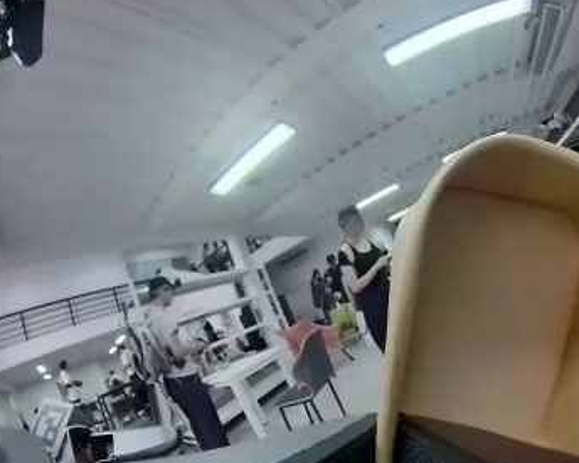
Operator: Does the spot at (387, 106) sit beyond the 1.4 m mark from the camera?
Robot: Yep.
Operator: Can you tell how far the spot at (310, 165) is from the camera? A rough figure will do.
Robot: About 3.7 m.
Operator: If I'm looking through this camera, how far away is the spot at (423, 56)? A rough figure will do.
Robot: About 2.1 m.
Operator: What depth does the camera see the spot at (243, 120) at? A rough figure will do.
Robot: About 2.3 m.
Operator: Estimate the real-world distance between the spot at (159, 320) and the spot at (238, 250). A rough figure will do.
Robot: About 2.7 m.
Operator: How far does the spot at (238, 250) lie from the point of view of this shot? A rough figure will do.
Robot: About 4.5 m.
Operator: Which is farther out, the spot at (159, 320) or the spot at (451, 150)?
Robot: The spot at (451, 150).
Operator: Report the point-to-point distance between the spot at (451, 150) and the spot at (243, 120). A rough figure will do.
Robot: About 3.9 m.
